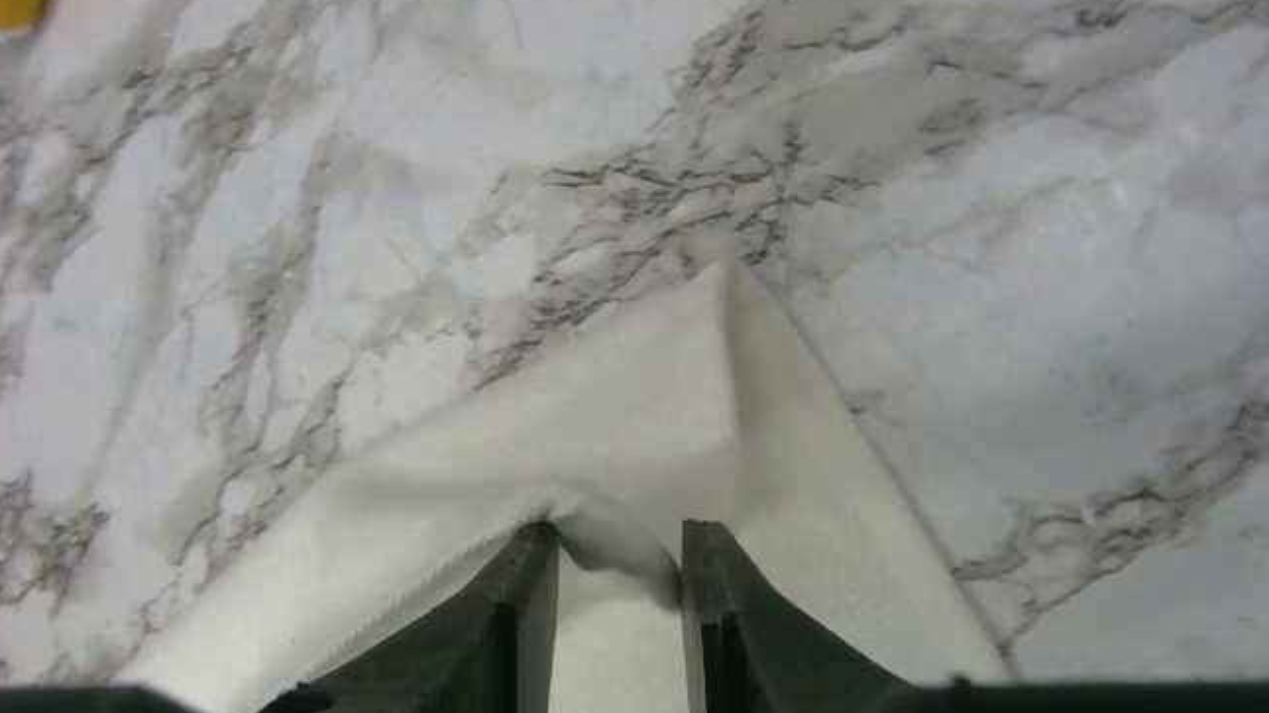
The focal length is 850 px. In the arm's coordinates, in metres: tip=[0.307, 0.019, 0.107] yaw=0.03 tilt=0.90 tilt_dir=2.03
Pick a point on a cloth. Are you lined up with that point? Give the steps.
Cloth: at (676, 421)
Spot straight below the gripper: (790, 473)
Offset right in the image ≈ -0.031 m
Offset up in the image ≈ 0.014 m
Image right, in the arm's axes = (cos(yaw), sin(yaw)) = (cos(0.03), sin(0.03)) = (1.000, 0.030)
Image up, in the arm's axes = (-sin(yaw), cos(yaw)) = (-0.030, 1.000)
Move = offset right · image right + offset up · image up = -0.031 · (1.000, 0.030) + 0.014 · (-0.030, 1.000) = (-0.031, 0.013) m
Target = tip + move = (0.307, 0.019) + (-0.031, 0.013) = (0.276, 0.032) m
Length of the move = √((-0.031)² + 0.013²) = 0.034 m
Lined up (within 0.02 m)? 0.034 ≥ 0.02, so no
